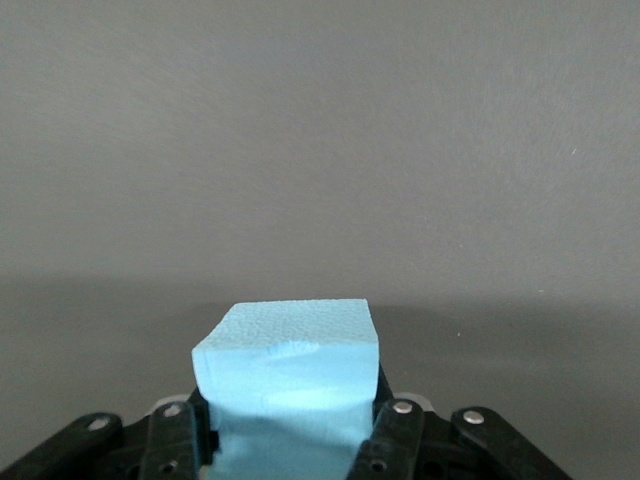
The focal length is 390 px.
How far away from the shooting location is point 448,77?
199 mm

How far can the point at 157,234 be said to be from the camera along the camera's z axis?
0.694 ft

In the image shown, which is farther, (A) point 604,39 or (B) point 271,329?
(A) point 604,39

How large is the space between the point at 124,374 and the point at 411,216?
0.606ft

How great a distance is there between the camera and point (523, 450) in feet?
0.31

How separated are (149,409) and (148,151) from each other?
146mm

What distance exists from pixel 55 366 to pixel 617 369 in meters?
0.32

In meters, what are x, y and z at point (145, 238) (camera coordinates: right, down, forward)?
(-0.097, -0.003, 0.212)

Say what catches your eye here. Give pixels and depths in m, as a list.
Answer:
- blue block (290, 385): 0.118 m

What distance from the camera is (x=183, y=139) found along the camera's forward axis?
8.07 inches

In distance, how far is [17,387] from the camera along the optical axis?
8.68 inches

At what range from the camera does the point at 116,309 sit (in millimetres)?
216

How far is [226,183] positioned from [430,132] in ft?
0.36

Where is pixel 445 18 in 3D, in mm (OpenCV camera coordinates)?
(62, -115, 196)

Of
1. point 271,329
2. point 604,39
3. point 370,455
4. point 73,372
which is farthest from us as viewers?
point 73,372

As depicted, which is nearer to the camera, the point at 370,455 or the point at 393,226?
the point at 370,455

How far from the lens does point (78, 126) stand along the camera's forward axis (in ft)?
0.67

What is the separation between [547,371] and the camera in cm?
21.5
